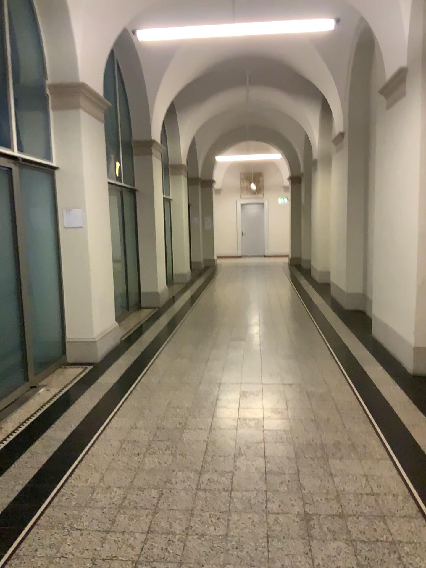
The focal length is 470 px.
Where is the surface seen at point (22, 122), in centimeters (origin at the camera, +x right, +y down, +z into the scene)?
(-181, -148, 450)

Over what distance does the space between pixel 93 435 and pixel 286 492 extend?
59.6 inches

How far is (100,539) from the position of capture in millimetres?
2338

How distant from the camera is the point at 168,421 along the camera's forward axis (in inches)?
144

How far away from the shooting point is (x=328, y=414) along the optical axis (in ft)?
12.1

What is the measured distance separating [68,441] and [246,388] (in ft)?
5.46

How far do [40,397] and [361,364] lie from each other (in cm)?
314

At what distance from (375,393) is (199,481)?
196cm

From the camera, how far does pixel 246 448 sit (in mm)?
3201

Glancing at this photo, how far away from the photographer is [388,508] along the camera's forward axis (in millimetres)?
2514

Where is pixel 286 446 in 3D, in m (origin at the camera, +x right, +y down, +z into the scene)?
(0.50, 1.14, 3.21)

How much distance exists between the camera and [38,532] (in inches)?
93.7

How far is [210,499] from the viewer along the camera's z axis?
2.63 meters

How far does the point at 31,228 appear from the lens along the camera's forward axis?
481 centimetres

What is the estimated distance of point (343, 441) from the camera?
3246mm

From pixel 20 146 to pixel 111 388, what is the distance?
2.43m

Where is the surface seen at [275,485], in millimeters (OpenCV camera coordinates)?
(365, 1207, 2740)
